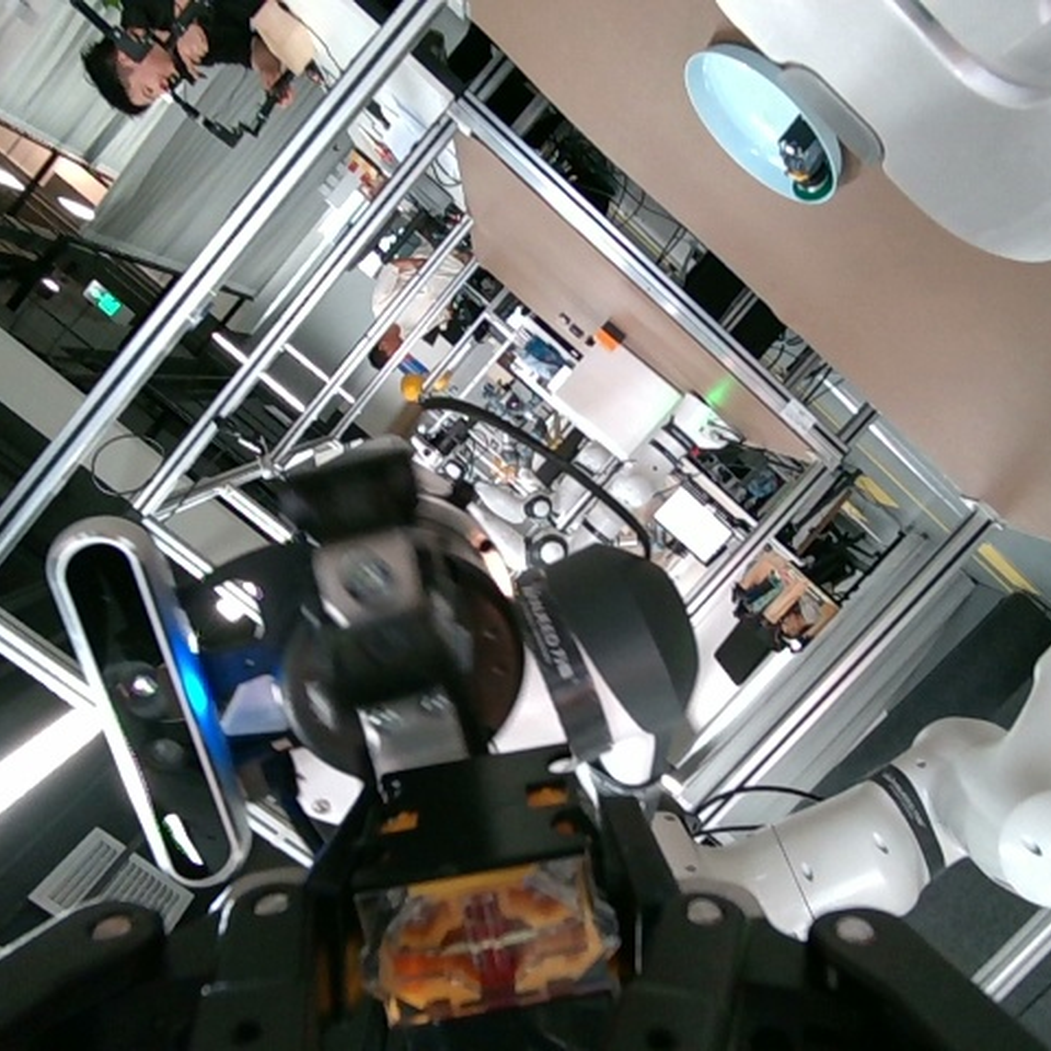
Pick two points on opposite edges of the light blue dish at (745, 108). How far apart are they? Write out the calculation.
Real span ≈ 17.5 cm
Edge pixels: (702, 50), (827, 200)
Span in the image = √((827 − 702)² + (200 − 50)²) = 195 px
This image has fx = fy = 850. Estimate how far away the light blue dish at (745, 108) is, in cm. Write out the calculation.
Depth = focal length × real span ÷ span in the image = 850 × 17.5 ÷ 195 = 76.3 cm
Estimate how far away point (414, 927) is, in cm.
12.0
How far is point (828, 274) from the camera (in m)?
1.012
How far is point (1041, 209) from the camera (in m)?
0.345
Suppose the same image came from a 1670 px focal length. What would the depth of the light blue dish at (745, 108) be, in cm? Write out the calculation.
Depth = focal length × real span ÷ span in the image = 1670 × 17.5 ÷ 195 = 149.9 cm
